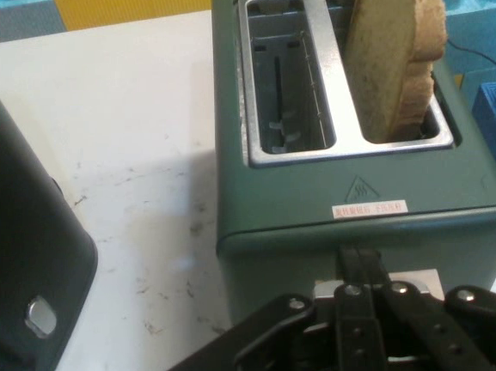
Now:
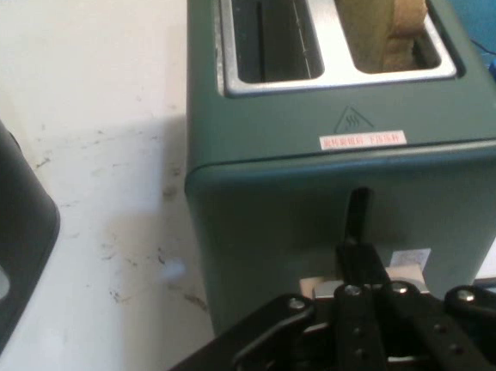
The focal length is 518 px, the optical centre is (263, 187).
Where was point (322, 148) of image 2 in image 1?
[334, 216]
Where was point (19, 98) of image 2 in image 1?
[56, 137]
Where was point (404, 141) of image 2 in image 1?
[406, 209]
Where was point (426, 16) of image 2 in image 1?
[427, 85]
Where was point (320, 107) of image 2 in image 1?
[332, 177]
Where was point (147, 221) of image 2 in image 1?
[176, 255]
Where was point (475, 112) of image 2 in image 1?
[470, 180]
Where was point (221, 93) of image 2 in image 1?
[246, 163]
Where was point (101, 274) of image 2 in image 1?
[135, 306]
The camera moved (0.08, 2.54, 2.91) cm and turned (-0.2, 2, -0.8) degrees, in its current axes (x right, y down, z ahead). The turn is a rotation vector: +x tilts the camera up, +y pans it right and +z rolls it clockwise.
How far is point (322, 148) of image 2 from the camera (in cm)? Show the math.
In image 1: (334, 216)
Lens distortion: small
With the camera's turn undone = (334, 216) rotated by (0.2, -2, 0.8) degrees = (315, 215)
Parallax in y = 215 - 148 = 67 px
Pixels from centre = 215 - 187 = 28 px
Depth = (focal length × move down - pixels from centre × move ahead) / parallax = (518 × 2.54 - 28 × 2.91) / 67 = (1315.72 - 81.48) / 67 = 1234.24 / 67 = 18.4 cm
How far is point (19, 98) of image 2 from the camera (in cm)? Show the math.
In image 1: (56, 137)
Lens distortion: small
With the camera's turn undone = (56, 137) rotated by (0.2, -2, 0.8) degrees = (35, 131)
Parallax in y = 131 - 98 = 33 px
Pixels from centre = 131 - 187 = -56 px
Depth = (focal length × move down - pixels from centre × move ahead) / parallax = (518 × 2.54 - (-56) × 2.91) / 33 = (1315.72 - (-162.96)) / 33 = 1478.68 / 33 = 44.8 cm
